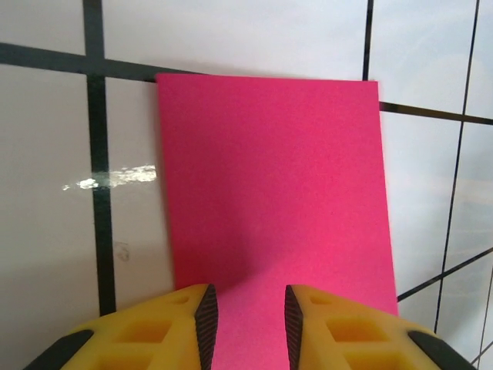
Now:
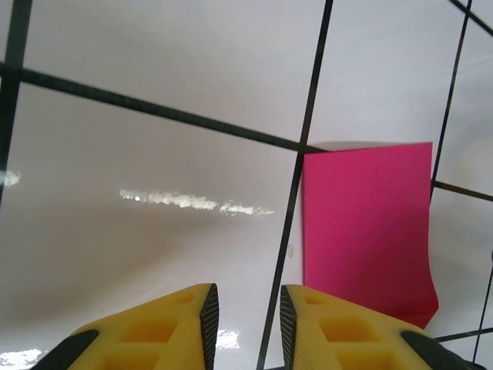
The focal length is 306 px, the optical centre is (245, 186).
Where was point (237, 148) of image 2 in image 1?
out of view
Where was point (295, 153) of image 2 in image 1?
[79, 77]
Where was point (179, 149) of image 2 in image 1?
out of view
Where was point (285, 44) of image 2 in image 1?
out of view
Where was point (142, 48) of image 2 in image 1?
out of view
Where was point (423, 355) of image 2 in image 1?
on the gripper
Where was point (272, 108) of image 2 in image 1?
out of view
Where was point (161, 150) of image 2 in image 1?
out of view
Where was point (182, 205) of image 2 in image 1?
out of view
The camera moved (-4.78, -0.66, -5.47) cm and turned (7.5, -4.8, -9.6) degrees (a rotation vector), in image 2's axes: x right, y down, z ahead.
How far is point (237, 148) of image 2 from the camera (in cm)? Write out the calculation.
In image 1: out of view, so can't triangulate
Depth ≈ 11.4 cm
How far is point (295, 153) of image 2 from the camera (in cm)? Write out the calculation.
In image 1: (79, 77)
Lens distortion: small
Corrected for the turn = (79, 77) rotated by (-7.5, 4.8, 9.6) degrees = (132, 102)
Disparity in x = 132 − 295 = -163 px
Pixels from centre = 132 − 245 = -113 px
Depth = (focal length × move right − pixels from centre × move ahead) ÷ disparity = (306 × (-4.78) − (-113) × (-5.47)) ÷ (-163) = (-1462.68 − 618.11) ÷ (-163) = -2080.79 ÷ (-163) = 12.8 cm
